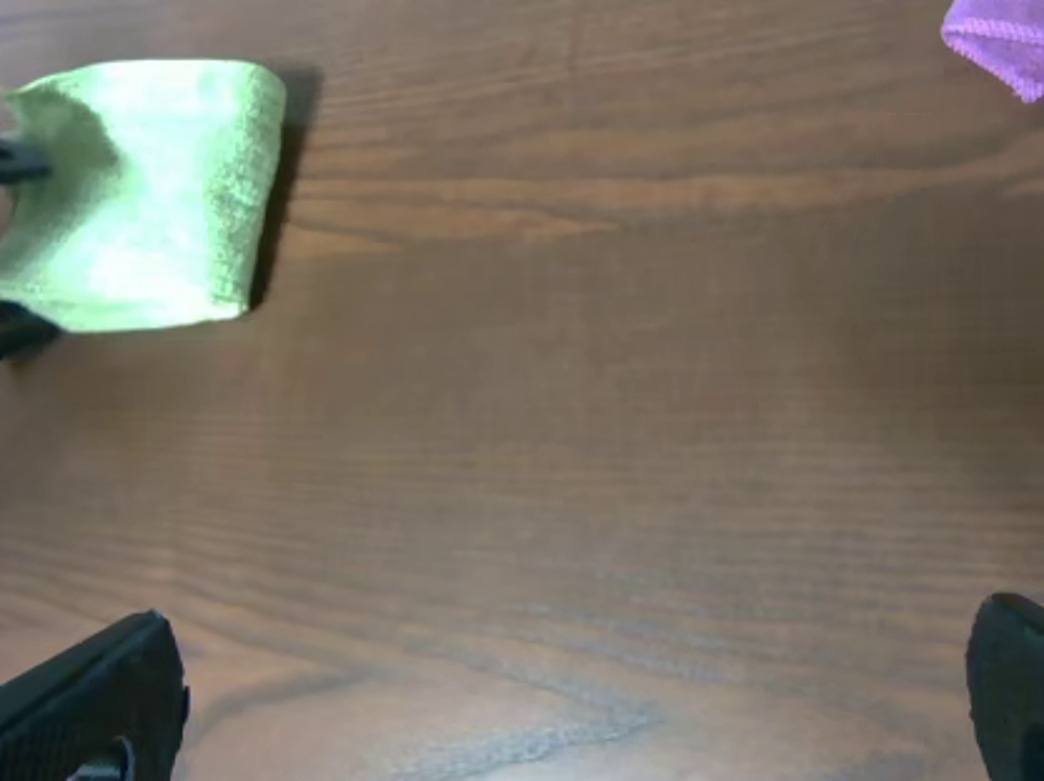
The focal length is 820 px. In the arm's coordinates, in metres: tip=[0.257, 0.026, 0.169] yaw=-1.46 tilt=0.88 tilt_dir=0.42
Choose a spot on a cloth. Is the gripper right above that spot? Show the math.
Cloth: pixel (126, 249)
Where the gripper would land: (762, 695)
Gap right in the picture ≈ -0.267 m
Gap up in the picture ≈ 0.193 m
Picture right, in the arm's axes = (cos(yaw), sin(yaw)) = (cos(-1.46), sin(-1.46)) = (0.111, -0.994)
Picture up, in the arm's axes = (-sin(yaw), cos(yaw)) = (0.994, 0.111)
Move = gap right * picture right + gap up * picture up = -0.267 * (0.111, -0.994) + 0.193 * (0.994, 0.111) = (0.162, 0.287) m
Goal = tip + move = (0.257, 0.026) + (0.162, 0.287) = (0.419, 0.313) m
Length of the move = sqrt(0.162^2 + 0.287^2) = 0.330 m
Lined up (within 0.02 m)? 0.330 >= 0.02, so no
